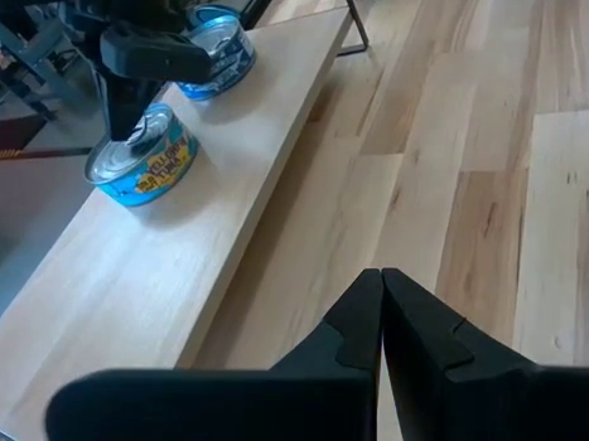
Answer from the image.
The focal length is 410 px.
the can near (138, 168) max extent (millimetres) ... 78
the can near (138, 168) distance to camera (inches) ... 11.9
